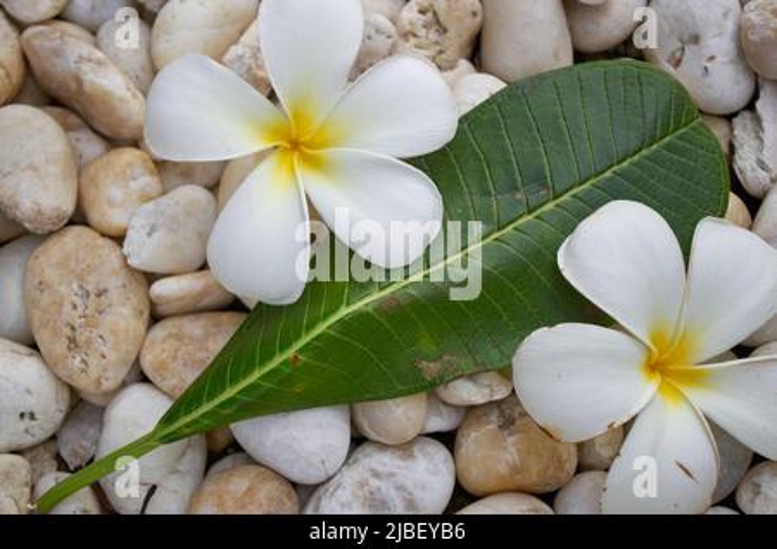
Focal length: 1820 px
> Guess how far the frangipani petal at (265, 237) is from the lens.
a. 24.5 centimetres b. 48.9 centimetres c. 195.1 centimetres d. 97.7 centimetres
b.
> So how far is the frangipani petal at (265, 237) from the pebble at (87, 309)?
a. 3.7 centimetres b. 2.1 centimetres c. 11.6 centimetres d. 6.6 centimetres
d.
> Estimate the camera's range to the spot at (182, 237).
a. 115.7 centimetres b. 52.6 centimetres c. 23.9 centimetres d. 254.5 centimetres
b.
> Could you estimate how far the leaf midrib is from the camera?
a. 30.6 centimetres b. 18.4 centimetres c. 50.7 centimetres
c.
